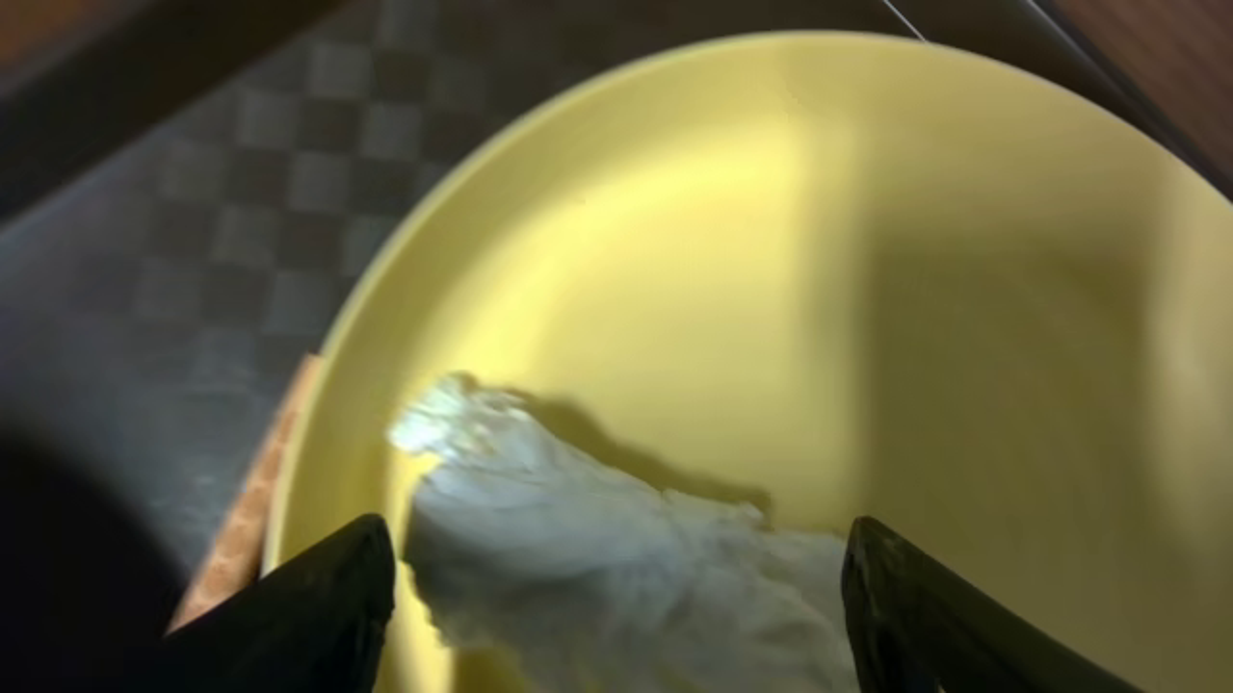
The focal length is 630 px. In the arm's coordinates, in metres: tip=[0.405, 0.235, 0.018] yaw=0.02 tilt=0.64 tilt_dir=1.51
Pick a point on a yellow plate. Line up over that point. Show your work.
Yellow plate: at (823, 256)
Spot straight below the gripper: (604, 560)
Error right in the image ≈ 0.045 m
Error up in the image ≈ 0.059 m
Image right, in the arm's axes = (cos(yaw), sin(yaw)) = (cos(0.02), sin(0.02)) = (1.000, 0.020)
Image up, in the arm's axes = (-sin(yaw), cos(yaw)) = (-0.020, 1.000)
Move = error right × image right + error up × image up = 0.045 × (1.000, 0.020) + 0.059 × (-0.020, 1.000) = (0.044, 0.060) m
New position = tip + move = (0.405, 0.235) + (0.044, 0.060) = (0.449, 0.295) m
Length of the move = √(0.044² + 0.060²) = 0.074 m
Lined up before moving (within 0.02 m)? 0.074 ≥ 0.02, so no
